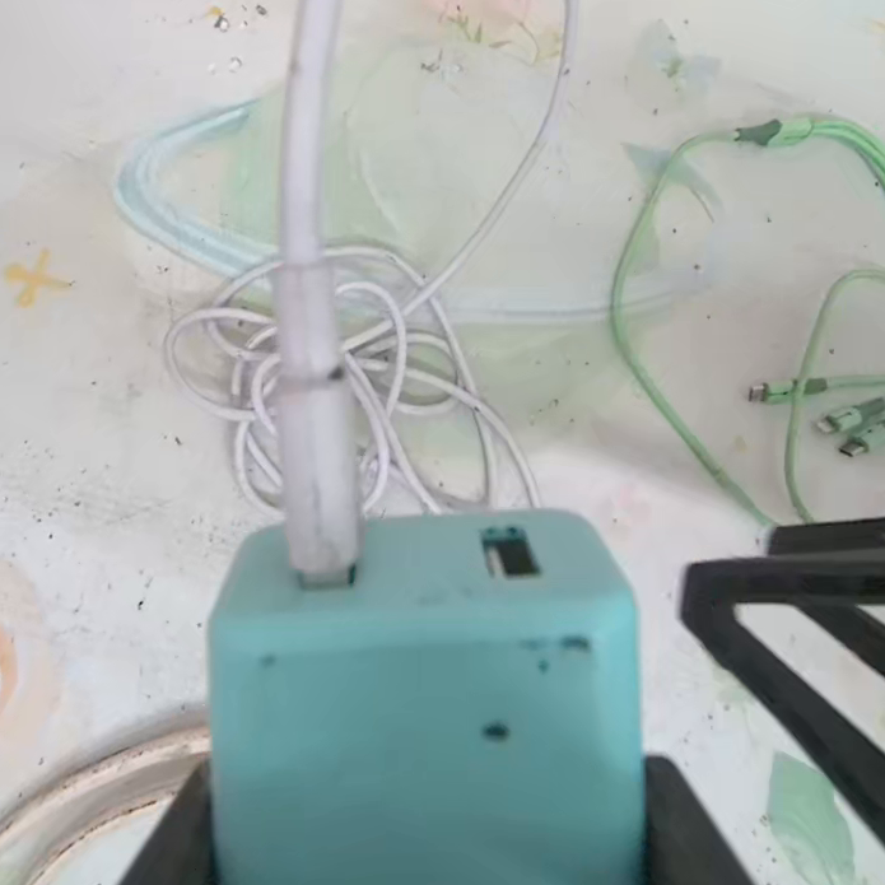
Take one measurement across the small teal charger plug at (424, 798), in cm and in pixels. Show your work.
True span ≈ 3.8 cm
Edges: (213, 808), (642, 788)
Span in the image = √((642 − 213)² + (808 − 788)²) = 429 px
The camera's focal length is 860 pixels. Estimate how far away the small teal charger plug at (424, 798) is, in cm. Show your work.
Depth = focal length × true span / span in the image = 860 × 3.8 / 429 = 7.6 cm
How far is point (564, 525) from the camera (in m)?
0.093
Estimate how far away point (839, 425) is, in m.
0.378
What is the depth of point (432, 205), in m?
0.380
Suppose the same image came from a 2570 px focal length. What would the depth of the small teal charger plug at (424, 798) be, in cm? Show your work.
Depth = focal length × true span / span in the image = 2570 × 3.8 / 429 = 22.8 cm
